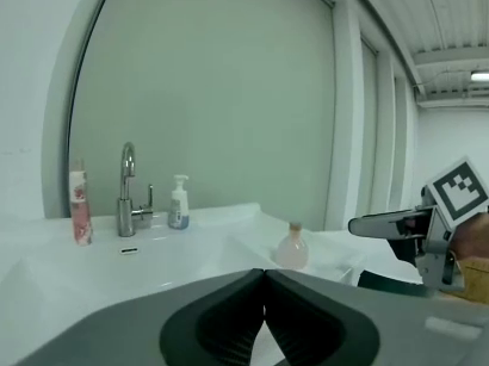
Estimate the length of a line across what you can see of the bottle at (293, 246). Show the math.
Physical size ≈ 7.3 cm
Edges: (281, 240), (308, 254)
Size in pixels = √((308 - 281)² + (254 - 240)²) = 30 px
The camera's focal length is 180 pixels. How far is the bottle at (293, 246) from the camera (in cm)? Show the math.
Distance from the camera = focal length × physical size / size in pixels = 180 × 7.3 / 30 = 43.8 cm
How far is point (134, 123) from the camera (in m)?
0.570
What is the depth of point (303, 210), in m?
1.212
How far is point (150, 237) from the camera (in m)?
0.452
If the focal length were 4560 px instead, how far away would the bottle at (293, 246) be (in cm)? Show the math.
Distance from the camera = focal length × physical size / size in pixels = 4560 × 7.3 / 30 = 1109.6 cm
